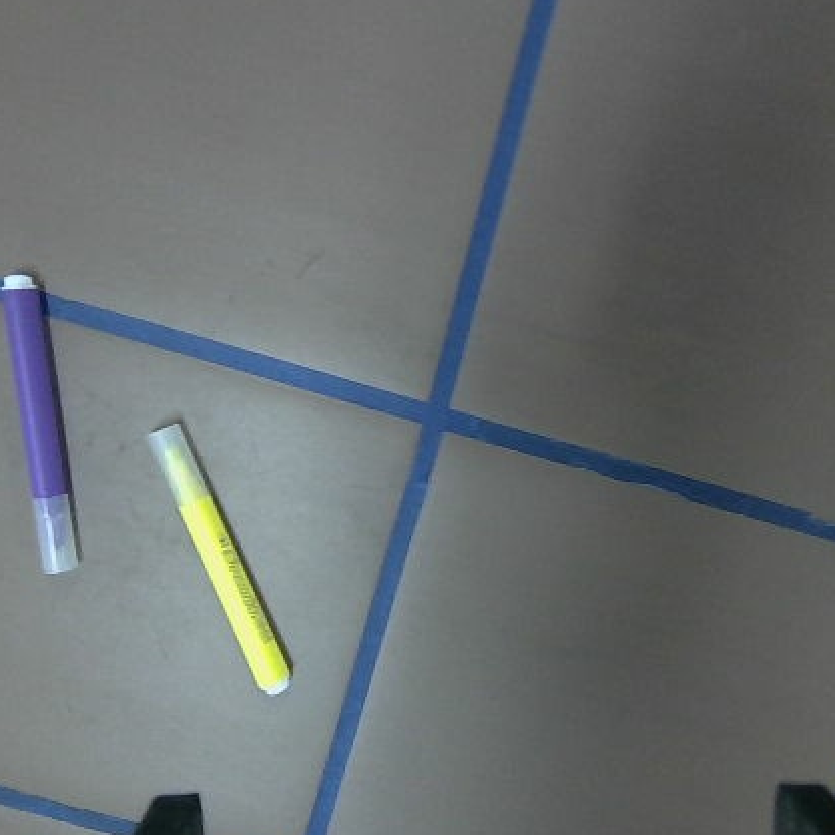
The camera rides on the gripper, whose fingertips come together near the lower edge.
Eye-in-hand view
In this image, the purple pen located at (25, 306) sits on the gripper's left.
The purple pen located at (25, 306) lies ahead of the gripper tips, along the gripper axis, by 10.0 in.
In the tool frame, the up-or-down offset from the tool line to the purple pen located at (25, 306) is 4.0 in up.
